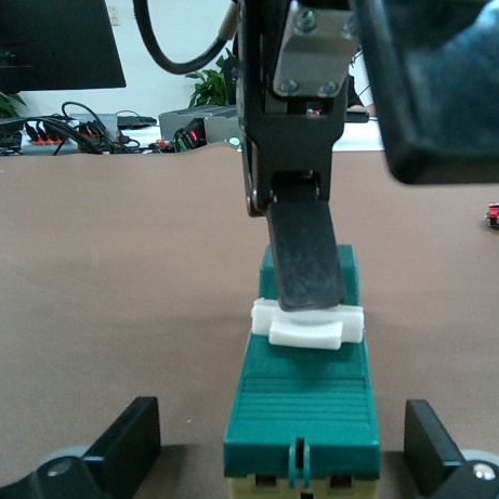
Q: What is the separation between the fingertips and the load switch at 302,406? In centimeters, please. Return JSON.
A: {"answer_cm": 4.4}
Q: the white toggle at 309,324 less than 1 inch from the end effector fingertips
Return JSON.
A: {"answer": false}
